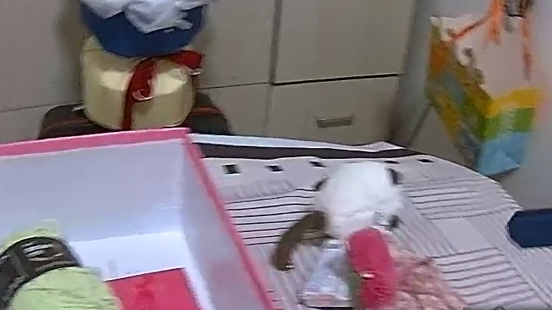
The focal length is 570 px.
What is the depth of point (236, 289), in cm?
38.1
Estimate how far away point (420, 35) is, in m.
1.279
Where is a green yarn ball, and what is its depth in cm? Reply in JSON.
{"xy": [67, 308], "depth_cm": 34.9}
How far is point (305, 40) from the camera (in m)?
1.217
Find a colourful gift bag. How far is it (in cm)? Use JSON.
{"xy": [484, 91], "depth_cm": 88.9}
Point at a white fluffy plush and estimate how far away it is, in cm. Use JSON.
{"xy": [361, 194], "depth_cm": 51.0}
